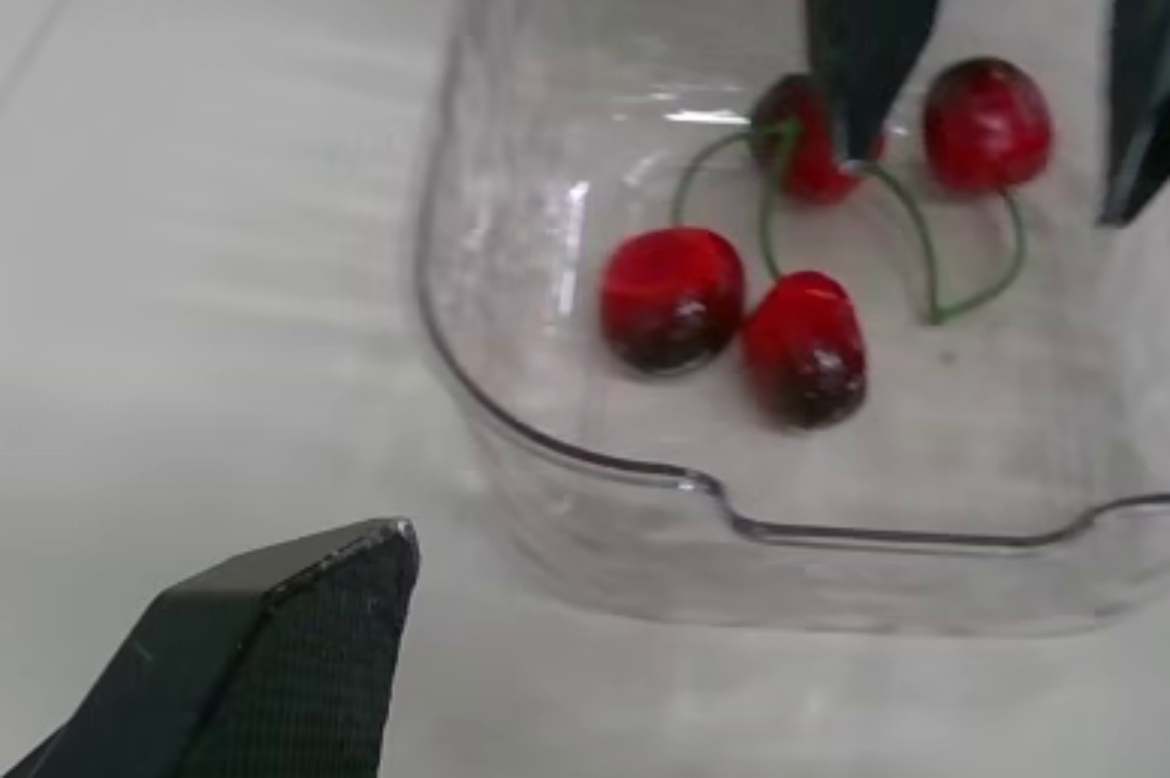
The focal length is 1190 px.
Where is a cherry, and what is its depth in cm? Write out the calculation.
Position in the image: (670, 281)
Opposite edges: (672, 227), (672, 372)
Size in pixels = 372 - 227 = 145 px
True size: about 3.0 cm
Depth = focal length * true size / size in pixels = 1190 * 3.0 / 145 = 24.6 cm
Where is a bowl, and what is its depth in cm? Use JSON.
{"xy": [1053, 447], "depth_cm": 25.9}
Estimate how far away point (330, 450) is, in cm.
24.8
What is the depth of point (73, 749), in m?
0.063
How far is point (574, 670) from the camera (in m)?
0.229
